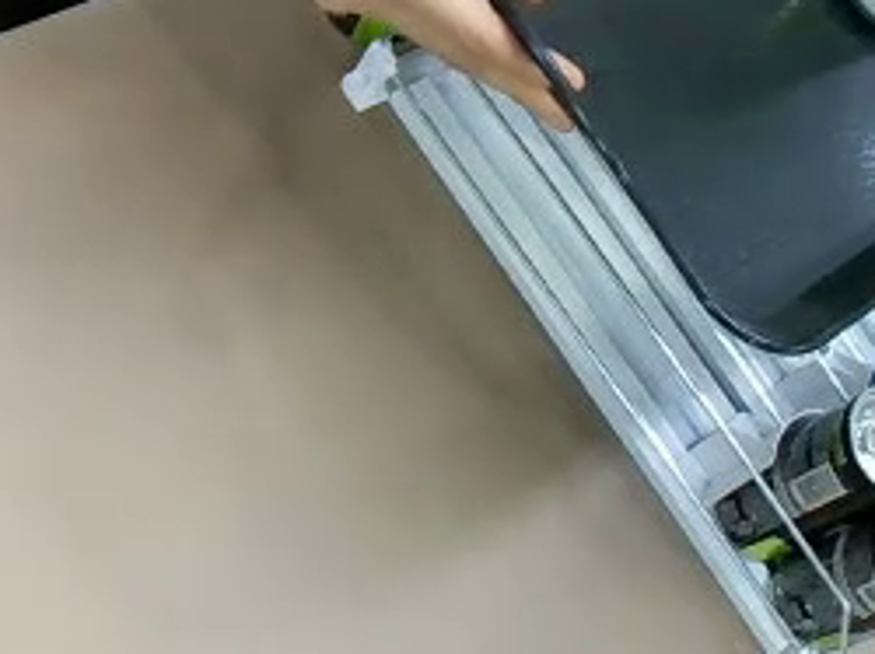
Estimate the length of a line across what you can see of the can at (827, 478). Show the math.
Physical size ≈ 4.9 cm
Endpoints: (806, 416), (842, 519)
Size in pixels = sqrt((842 - 806)^2 + (519 - 416)^2) = 109 px
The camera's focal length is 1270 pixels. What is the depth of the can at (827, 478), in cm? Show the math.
Distance from the camera = focal length * physical size / size in pixels = 1270 * 4.9 / 109 = 57.1 cm
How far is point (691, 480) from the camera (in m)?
0.630
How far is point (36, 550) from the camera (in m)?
0.483
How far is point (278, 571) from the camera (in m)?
0.527
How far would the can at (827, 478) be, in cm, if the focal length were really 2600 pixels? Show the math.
Distance from the camera = focal length * physical size / size in pixels = 2600 * 4.9 / 109 = 116.9 cm
